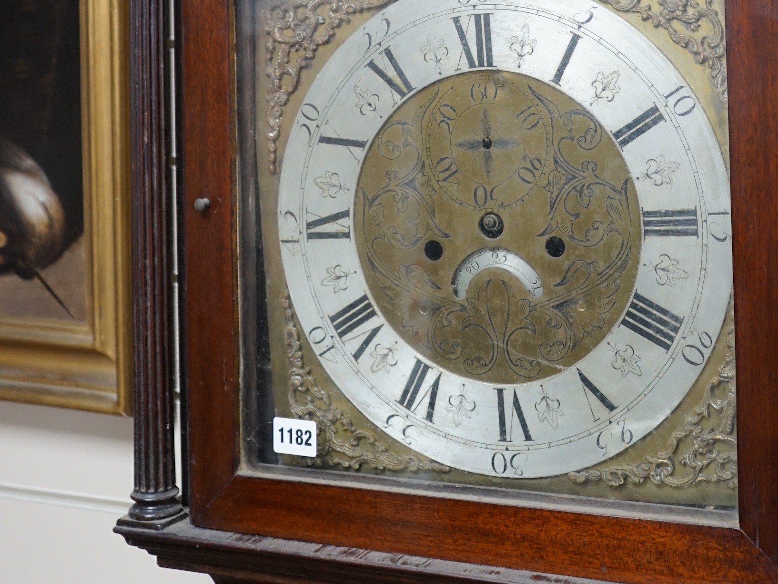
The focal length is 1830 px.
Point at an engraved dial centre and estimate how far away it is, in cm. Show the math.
Location: (520, 225)
Endpoints: (454, 74), (539, 378)
Size in pixels = sqrt((539 - 454)**2 + (378 - 74)**2) = 316 px
Physical size ~ 19.0 cm
Distance = focal length * physical size / size in pixels = 1830 * 19.0 / 316 = 110.0 cm
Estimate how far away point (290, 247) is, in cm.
115.8
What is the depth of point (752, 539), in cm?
102.9
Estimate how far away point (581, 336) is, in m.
1.08
